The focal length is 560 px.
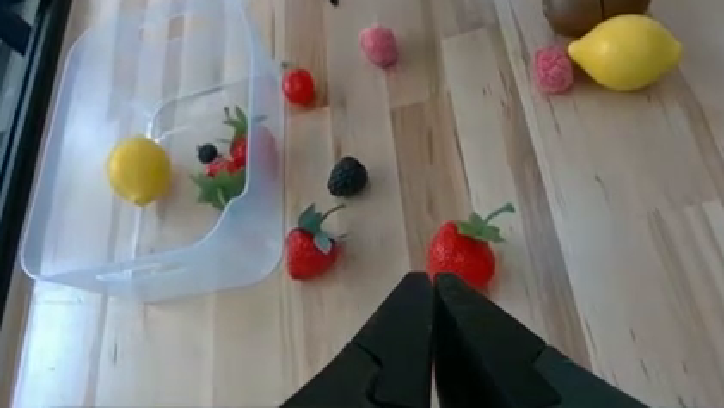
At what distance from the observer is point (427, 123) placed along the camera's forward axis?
0.36 metres

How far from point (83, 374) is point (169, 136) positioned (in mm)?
180

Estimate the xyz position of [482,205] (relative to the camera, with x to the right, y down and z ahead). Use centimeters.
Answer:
(7.2, 0.1, 32.7)

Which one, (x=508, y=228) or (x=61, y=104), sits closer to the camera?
(x=508, y=228)

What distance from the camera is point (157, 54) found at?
48.7cm

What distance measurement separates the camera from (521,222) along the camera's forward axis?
315mm

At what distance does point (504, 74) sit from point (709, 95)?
12.0 centimetres

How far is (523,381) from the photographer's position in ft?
0.21

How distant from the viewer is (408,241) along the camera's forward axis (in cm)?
33.4

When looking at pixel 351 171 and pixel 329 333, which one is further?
pixel 351 171

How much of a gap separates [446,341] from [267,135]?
325 millimetres

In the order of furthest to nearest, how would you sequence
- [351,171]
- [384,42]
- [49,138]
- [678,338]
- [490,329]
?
[49,138]
[384,42]
[351,171]
[678,338]
[490,329]

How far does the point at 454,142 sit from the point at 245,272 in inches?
6.14

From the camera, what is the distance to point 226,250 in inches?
13.30

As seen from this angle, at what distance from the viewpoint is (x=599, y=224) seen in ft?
0.98

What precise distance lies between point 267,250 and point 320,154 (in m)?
0.08

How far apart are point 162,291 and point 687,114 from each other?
0.34 m

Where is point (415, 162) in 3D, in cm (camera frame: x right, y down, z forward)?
(3.5, -2.6, 35.6)

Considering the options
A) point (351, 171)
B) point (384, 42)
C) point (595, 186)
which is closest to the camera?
point (595, 186)

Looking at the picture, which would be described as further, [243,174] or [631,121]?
[243,174]

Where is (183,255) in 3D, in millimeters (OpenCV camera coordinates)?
(-105, 30, 333)

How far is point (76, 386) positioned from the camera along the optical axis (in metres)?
0.37

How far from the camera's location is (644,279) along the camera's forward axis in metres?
0.28
